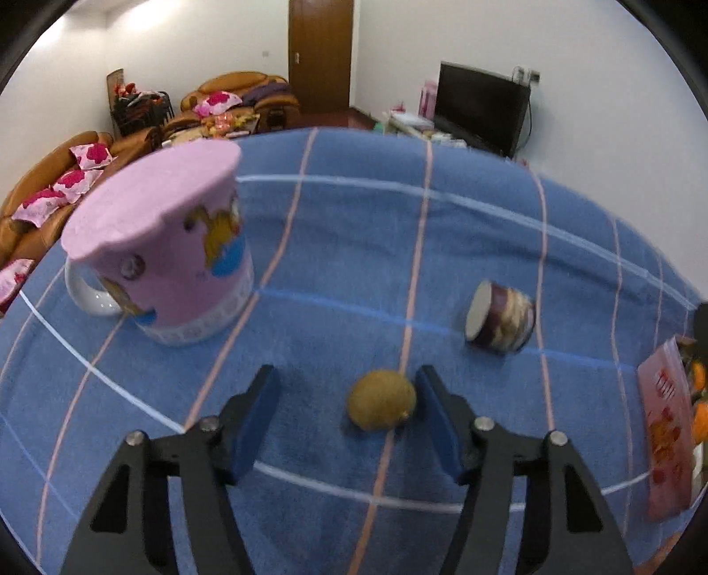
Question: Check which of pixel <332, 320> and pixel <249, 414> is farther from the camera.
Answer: pixel <332, 320>

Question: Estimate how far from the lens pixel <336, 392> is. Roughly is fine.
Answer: 5 inches

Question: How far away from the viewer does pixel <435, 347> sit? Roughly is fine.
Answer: 5 inches

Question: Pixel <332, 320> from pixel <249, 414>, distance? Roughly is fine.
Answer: 3 inches

